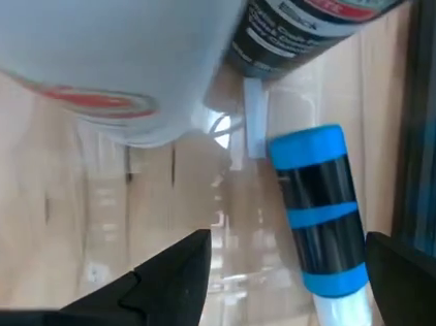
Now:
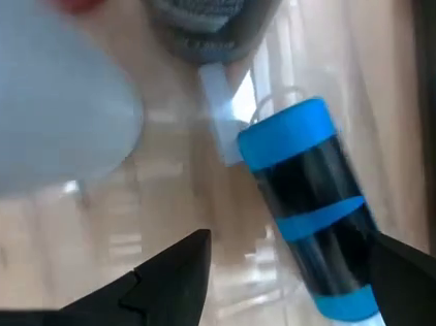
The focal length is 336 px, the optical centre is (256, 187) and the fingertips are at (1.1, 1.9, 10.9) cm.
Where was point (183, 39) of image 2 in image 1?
[246, 56]
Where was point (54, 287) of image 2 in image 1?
[87, 246]
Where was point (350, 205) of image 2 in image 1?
[349, 208]
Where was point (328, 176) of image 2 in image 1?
[336, 184]
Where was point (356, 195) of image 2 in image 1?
[354, 200]
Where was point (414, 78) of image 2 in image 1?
[399, 124]
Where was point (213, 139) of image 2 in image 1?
[244, 137]
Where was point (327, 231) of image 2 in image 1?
[327, 224]
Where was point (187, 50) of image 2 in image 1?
[244, 64]
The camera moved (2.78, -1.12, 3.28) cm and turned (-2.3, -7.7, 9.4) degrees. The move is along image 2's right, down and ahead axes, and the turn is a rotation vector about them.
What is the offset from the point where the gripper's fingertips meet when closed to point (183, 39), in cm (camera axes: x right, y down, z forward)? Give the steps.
Match in image 1: (246, 56)
Lens distortion: small
Without the rotation = (246, 56) rotated by (2.3, 7.7, -9.4) degrees = (268, 40)
Disparity in x = 268 - 183 = 85 px
Pixels from centre = 268 - 256 = 12 px
Depth = (focal length * move right - pixels from centre * move ahead) / disparity = (336 * 2.78 - 12 * 3.28) / 85 = (934.08 - 39.36) / 85 = 894.72 / 85 = 10.5 cm
Right of the camera = (x - centre x) * depth / focal length = (183 - 256) * 10.5 / 336 = -2.3 cm
Down from the camera = (y - centre y) * depth / focal length = (39 - 187) * 10.5 / 336 = -4.6 cm
Offset = (right, down, depth) - fingertips = (-2.3, -4.6, 10.5) - (1.1, 1.9, 10.9) = (-3.4, -6.5, -0.4) cm
Between the fingers? no
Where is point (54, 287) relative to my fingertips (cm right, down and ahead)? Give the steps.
Match in image 1: (87, 246)
Lens distortion: small
Without the rotation = (87, 246) rotated by (2.3, 7.7, -9.4) degrees = (151, 251)
Disparity in x = 151 - 54 = 97 px
Pixels from centre = 151 - 256 = -105 px
Depth = (focal length * move right - pixels from centre * move ahead) / disparity = (336 * 2.78 - (-105) * 3.28) / 97 = (934.08 - (-344.4)) / 97 = 1278.48 / 97 = 13.2 cm
Right of the camera = (x - centre x) * depth / focal length = (54 - 256) * 13.2 / 336 = -7.9 cm
Down from the camera = (y - centre y) * depth / focal length = (287 - 187) * 13.2 / 336 = 3.9 cm
Offset = (right, down, depth) - fingertips = (-7.9, 3.9, 13.2) - (1.1, 1.9, 10.9) = (-9.0, 2.0, 2.3) cm
Between the fingers? no
